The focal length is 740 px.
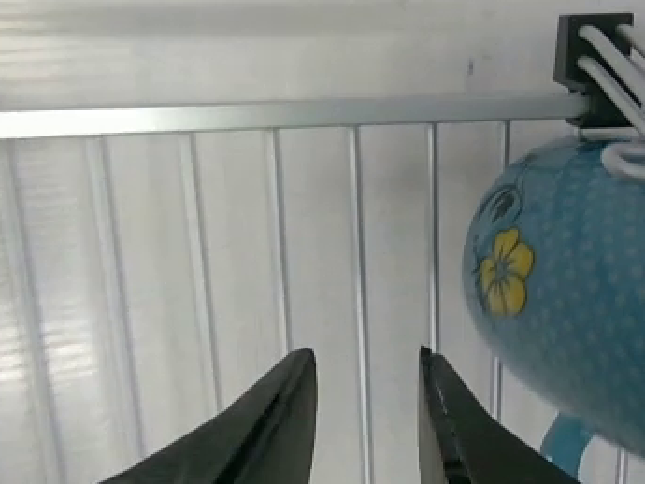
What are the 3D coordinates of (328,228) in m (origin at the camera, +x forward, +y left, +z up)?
(0.265, -0.002, 0.004)

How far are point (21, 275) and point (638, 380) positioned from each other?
197 mm

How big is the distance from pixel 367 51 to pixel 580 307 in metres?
0.131

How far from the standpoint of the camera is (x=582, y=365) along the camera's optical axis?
161mm

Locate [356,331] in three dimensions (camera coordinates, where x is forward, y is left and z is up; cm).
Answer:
(27.5, -1.3, -3.4)

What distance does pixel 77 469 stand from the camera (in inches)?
10.60

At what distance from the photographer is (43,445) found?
26.6 centimetres

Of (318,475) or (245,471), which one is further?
(318,475)

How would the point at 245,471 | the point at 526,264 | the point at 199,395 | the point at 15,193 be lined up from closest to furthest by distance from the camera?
the point at 245,471 < the point at 526,264 < the point at 15,193 < the point at 199,395

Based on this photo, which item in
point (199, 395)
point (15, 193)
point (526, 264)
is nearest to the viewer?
point (526, 264)

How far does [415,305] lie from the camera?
27.6cm

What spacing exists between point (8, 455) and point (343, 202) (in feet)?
0.484

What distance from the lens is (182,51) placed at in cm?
24.7

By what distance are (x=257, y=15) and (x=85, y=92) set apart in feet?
0.199

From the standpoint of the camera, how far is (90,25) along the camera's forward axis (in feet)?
0.790

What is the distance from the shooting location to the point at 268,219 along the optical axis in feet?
0.858

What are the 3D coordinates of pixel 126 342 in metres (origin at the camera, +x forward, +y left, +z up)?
(0.263, 0.068, -0.036)

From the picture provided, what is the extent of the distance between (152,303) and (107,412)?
4.3 centimetres

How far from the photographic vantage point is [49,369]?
10.25 inches

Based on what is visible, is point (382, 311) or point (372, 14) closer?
point (372, 14)

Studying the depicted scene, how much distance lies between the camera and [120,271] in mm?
257

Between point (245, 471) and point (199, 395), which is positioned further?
point (199, 395)

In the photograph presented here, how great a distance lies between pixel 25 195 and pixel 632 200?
187 millimetres
